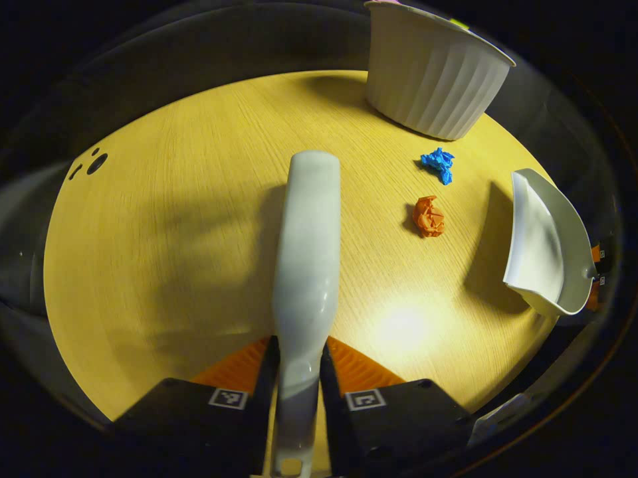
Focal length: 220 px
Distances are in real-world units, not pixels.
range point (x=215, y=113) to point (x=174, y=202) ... 18.3 centimetres
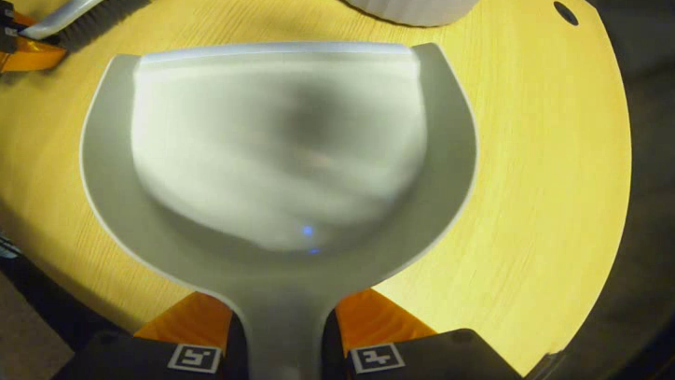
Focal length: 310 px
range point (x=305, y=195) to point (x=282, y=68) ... 8.7 centimetres
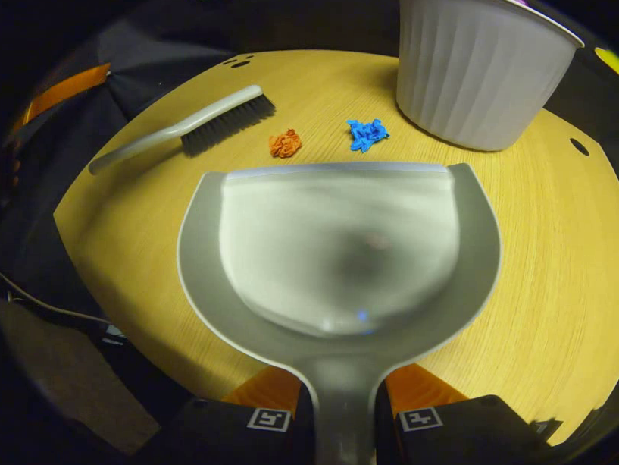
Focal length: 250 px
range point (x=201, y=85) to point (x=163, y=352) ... 60.6 centimetres
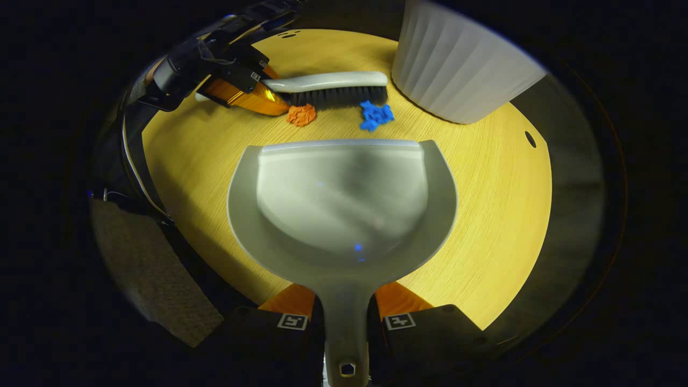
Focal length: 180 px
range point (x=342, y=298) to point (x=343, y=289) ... 0.9 centimetres
